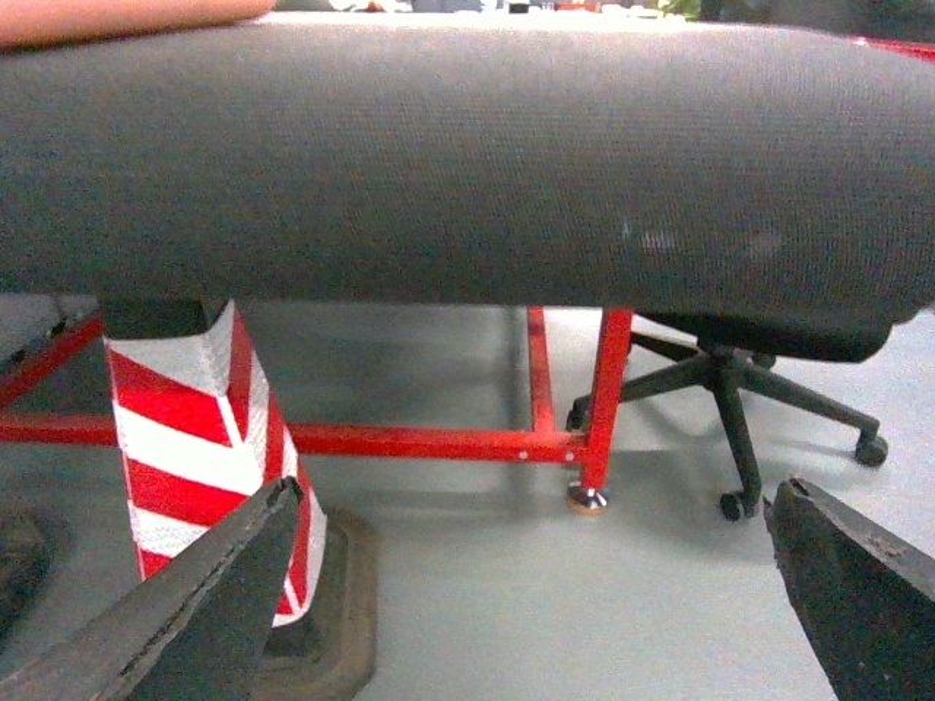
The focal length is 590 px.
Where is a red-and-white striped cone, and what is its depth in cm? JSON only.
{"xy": [202, 431], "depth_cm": 64.7}
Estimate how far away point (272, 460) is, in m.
0.752
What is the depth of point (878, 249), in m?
0.190
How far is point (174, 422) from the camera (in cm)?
63.7
